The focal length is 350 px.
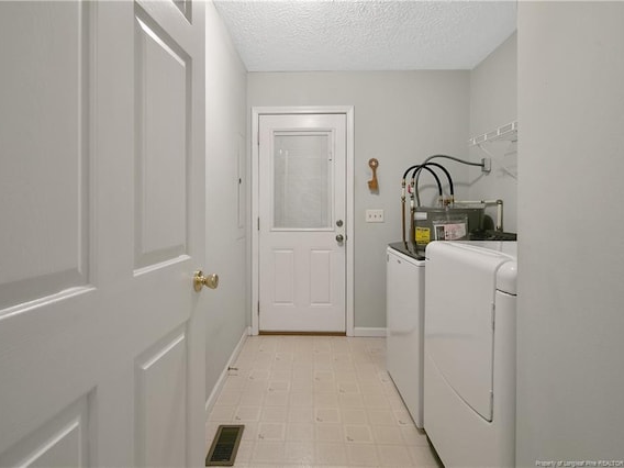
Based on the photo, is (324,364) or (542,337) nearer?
(542,337)

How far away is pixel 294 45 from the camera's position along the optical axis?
266 centimetres

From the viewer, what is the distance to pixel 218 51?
7.12 feet

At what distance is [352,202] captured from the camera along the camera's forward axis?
124 inches

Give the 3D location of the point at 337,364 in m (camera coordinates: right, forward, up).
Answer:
(0.19, 2.59, -0.97)

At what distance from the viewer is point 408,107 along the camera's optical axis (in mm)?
3140

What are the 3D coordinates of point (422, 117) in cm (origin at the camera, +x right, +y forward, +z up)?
(99, 314, 105)

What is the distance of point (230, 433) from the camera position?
1.75m

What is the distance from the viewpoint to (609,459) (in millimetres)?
623

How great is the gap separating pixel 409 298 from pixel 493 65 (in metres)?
2.09

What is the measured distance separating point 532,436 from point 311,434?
1162 millimetres

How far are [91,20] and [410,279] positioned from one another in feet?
5.47

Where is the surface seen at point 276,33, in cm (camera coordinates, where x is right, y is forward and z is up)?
(-26, 249, 144)

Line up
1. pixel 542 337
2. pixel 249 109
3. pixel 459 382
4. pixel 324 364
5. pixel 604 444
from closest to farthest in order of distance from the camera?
1. pixel 604 444
2. pixel 542 337
3. pixel 459 382
4. pixel 324 364
5. pixel 249 109

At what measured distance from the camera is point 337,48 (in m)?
2.72

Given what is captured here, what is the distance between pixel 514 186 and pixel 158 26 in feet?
8.12

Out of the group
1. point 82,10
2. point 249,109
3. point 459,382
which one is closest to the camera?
point 82,10

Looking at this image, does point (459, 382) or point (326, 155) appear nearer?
point (459, 382)

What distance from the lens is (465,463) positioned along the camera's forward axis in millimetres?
1221

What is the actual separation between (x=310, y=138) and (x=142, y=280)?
105 inches

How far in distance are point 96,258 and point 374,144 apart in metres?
2.86

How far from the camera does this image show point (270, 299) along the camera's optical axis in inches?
126

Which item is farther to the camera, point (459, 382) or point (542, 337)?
point (459, 382)
